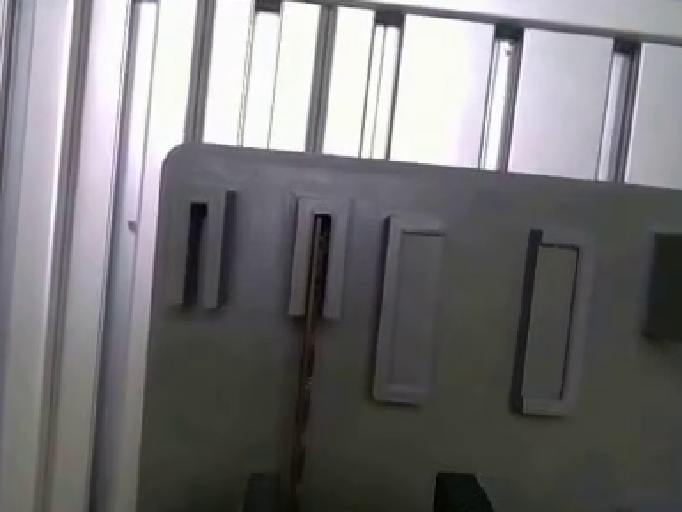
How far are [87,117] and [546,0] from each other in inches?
6.07

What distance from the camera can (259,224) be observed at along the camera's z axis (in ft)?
0.721

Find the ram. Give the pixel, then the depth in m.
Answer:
[305,383], 0.220 m

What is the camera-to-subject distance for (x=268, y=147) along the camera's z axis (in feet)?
0.751

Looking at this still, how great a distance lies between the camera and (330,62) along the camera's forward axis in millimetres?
230

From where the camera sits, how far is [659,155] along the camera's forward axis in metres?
0.237

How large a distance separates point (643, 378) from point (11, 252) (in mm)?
213

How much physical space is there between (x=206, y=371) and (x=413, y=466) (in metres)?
0.074

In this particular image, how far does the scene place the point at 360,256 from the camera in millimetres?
223

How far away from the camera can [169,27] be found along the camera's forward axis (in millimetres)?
226

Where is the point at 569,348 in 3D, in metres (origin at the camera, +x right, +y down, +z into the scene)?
(0.072, 0.029, 0.224)

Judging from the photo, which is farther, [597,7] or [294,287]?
[597,7]

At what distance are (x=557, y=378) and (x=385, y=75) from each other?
112 millimetres

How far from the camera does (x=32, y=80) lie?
8.80 inches

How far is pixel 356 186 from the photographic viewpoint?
222mm

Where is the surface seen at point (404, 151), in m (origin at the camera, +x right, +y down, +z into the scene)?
(0.020, -0.034, 0.231)
